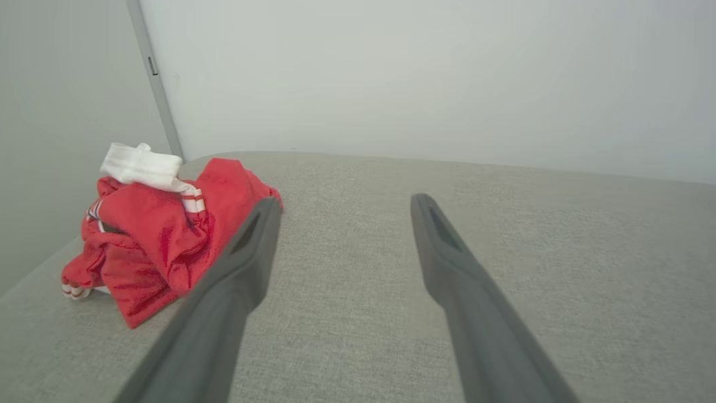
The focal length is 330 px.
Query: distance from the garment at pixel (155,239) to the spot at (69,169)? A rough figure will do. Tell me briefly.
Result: 43 cm
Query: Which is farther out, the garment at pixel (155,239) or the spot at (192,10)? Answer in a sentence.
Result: The spot at (192,10) is more distant.
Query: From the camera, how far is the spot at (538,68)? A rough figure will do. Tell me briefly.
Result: Looks like 54 cm.
